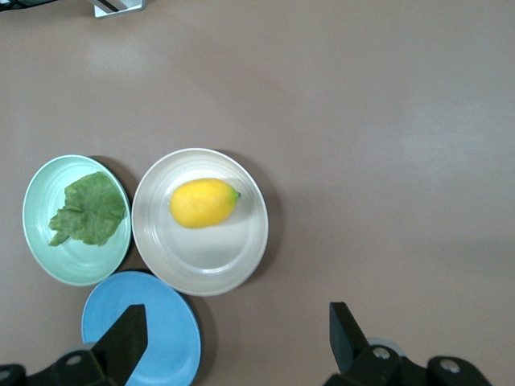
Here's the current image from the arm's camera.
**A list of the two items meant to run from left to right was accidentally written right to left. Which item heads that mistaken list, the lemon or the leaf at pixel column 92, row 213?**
the lemon

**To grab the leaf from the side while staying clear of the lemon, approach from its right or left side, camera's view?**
left

